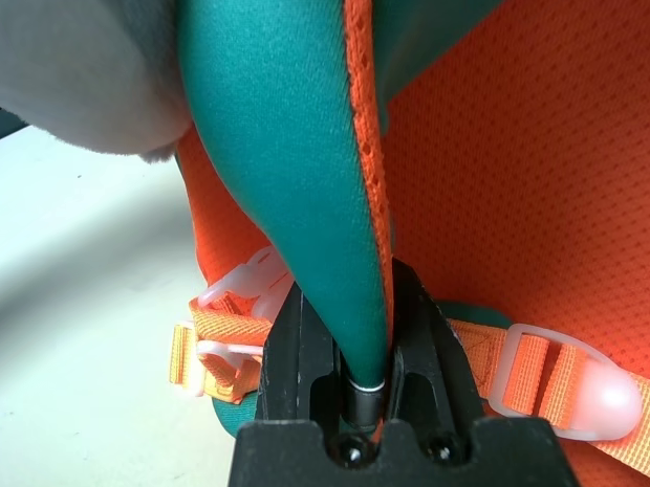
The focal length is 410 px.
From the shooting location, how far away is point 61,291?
335mm

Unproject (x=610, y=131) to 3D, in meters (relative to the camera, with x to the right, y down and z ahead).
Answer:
(0.073, -0.029, 0.105)

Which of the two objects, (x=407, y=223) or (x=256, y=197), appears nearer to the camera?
(x=256, y=197)

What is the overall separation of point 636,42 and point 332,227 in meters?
0.090

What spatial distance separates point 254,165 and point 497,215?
8.9 centimetres

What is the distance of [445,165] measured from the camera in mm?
129

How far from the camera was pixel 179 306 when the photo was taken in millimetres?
296

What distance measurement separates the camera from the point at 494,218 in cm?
12.9

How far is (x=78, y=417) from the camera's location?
240mm

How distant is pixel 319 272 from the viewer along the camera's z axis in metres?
0.076

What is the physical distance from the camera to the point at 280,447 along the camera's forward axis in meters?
0.061

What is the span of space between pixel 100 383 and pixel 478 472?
0.863 ft

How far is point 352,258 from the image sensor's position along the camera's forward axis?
2.87 inches

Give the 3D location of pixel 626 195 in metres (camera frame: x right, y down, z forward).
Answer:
(0.078, -0.012, 0.107)

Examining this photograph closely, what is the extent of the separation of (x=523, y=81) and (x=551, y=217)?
39 millimetres

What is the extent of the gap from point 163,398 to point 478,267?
0.196 meters

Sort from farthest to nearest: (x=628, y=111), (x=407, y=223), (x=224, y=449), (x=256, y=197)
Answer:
(x=224, y=449), (x=407, y=223), (x=628, y=111), (x=256, y=197)

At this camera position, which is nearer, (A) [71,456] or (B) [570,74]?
(B) [570,74]

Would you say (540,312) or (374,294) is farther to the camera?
(540,312)

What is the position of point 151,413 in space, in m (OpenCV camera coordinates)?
(-0.100, 0.098, 0.234)

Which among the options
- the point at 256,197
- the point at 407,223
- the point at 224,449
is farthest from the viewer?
the point at 224,449

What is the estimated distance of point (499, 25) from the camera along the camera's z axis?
101 millimetres

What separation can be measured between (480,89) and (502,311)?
0.247 feet
